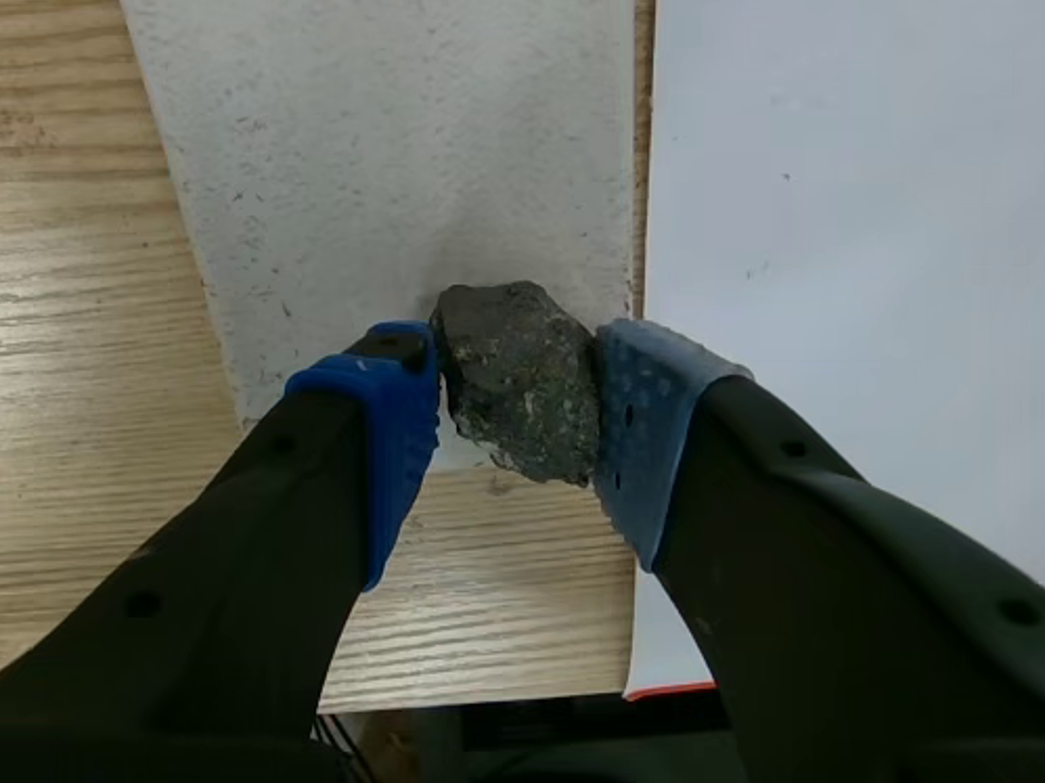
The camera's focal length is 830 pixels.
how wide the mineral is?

0.022 m

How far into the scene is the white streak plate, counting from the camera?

0.099 m

